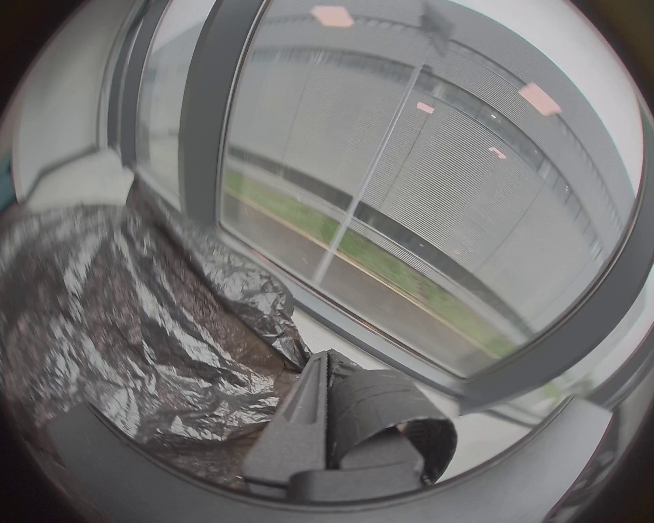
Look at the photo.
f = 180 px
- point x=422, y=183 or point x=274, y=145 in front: point x=422, y=183
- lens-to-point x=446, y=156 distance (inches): 13.1
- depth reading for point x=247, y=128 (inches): 18.7
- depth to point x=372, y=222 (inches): 18.8
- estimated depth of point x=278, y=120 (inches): 17.1
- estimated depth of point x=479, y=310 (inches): 17.6
